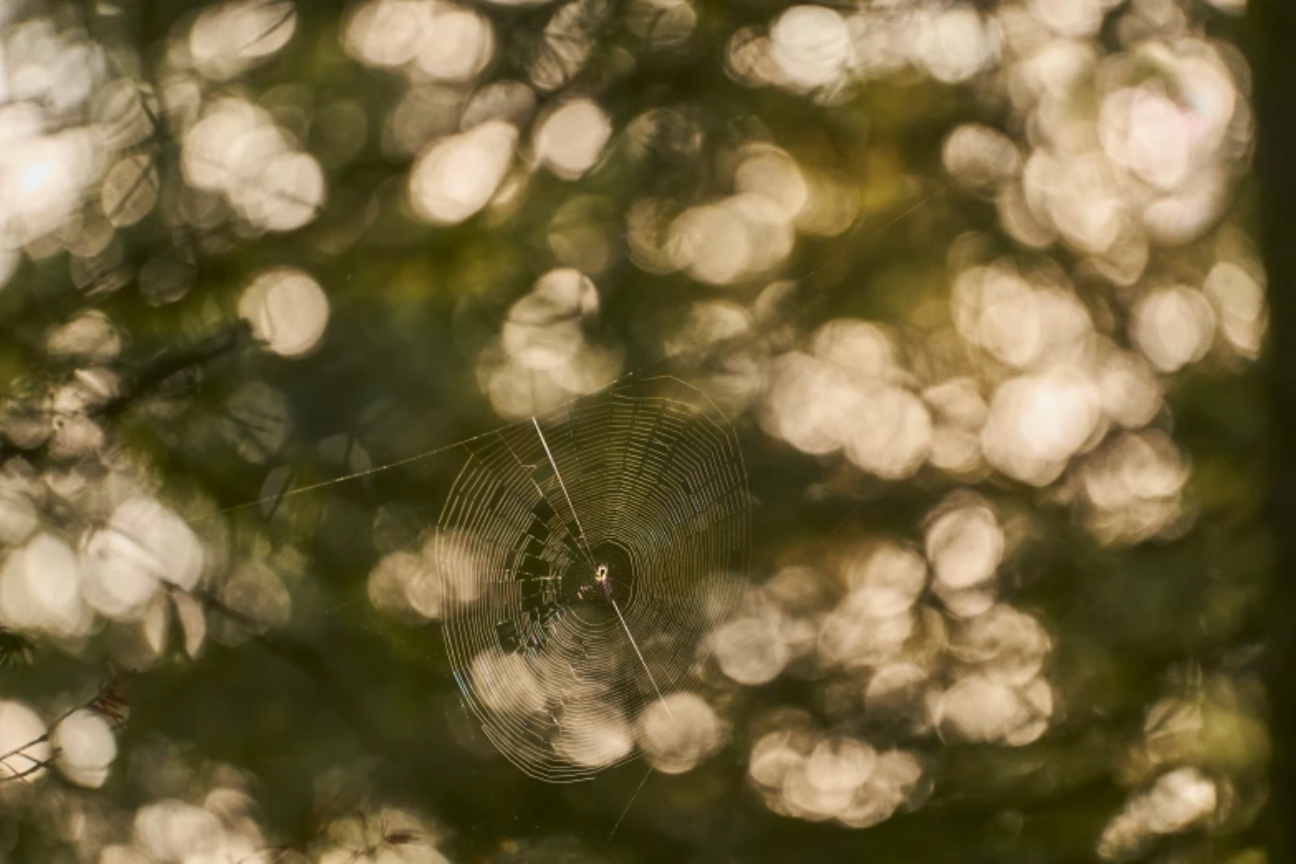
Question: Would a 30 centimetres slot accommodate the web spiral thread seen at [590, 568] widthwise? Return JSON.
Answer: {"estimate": true}

